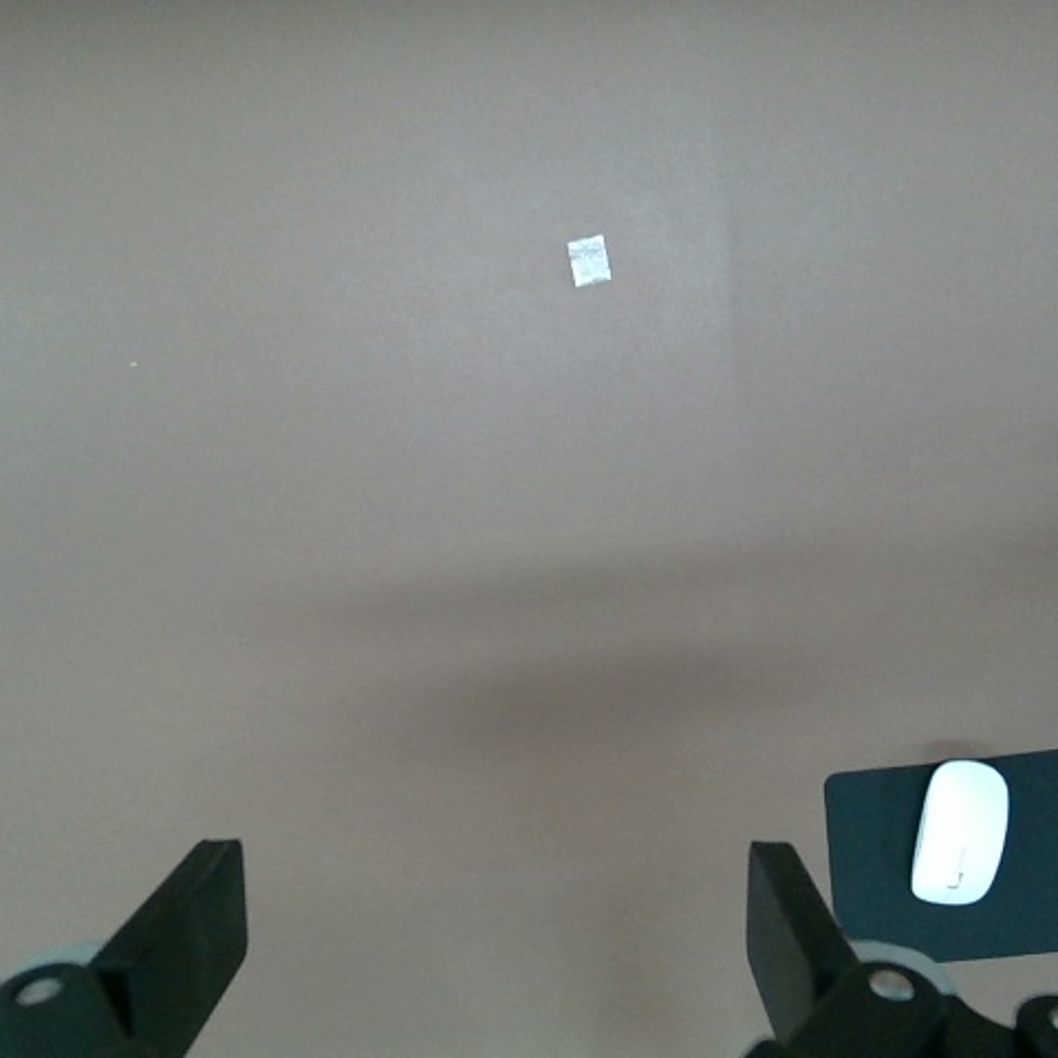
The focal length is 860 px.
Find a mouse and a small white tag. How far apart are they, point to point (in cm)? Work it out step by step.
Mouse: at (964, 827), depth ≈ 62.0 cm
Small white tag: at (585, 252), depth ≈ 56.8 cm
Difference across the image ≈ 48.9 cm
Depth difference = 62.0 - 56.8 = 5.2 cm
Total distance = sqrt(difference across the image^2 + depth difference^2) = sqrt(48.9^2 + 5.2^2) = 49.2 cm
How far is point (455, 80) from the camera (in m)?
0.550
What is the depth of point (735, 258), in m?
0.565
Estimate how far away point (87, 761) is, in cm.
64.8
